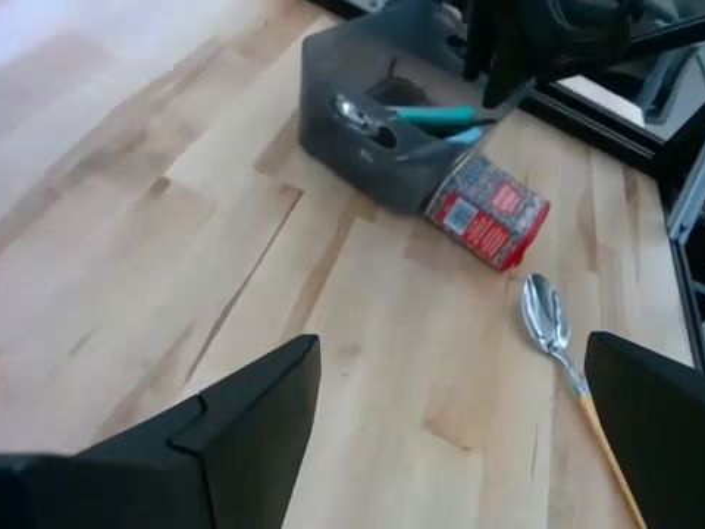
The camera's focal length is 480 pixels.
Question: Grasp planning: width of the red food packet?
Answer: About 3.2 inches

Question: From where the camera stands, is the spoon located at x=541, y=303 or the grey bin closer?
Answer: The spoon

Question: Estimate how far from the lens the red food packet is.
Answer: About 14.3 inches

